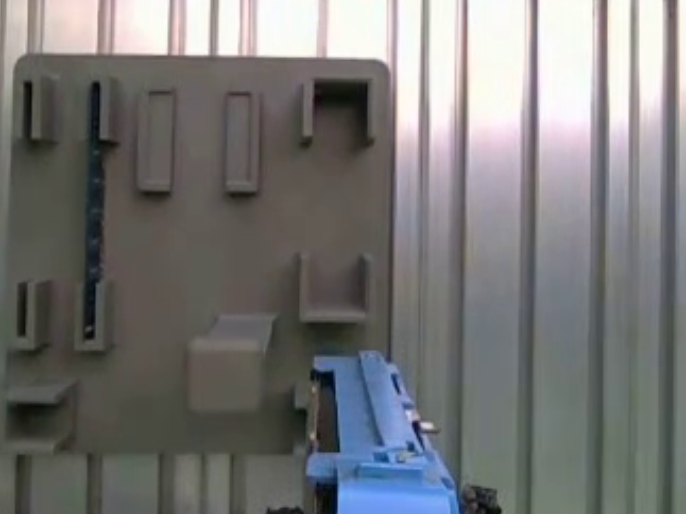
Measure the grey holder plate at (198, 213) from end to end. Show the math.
True size: about 21.4 cm
Edges: (196, 451), (201, 60)
Size in pixels = sqrt((201 - 196)^2 + (451 - 60)^2) = 391 px
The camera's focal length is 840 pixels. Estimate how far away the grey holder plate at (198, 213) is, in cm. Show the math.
Distance from the camera = focal length * true size / size in pixels = 840 * 21.4 / 391 = 46.0 cm
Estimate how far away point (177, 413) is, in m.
0.46
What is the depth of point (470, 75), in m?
0.47
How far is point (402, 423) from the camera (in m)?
0.17
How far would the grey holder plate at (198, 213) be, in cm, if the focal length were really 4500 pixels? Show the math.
Distance from the camera = focal length * true size / size in pixels = 4500 * 21.4 / 391 = 246.3 cm
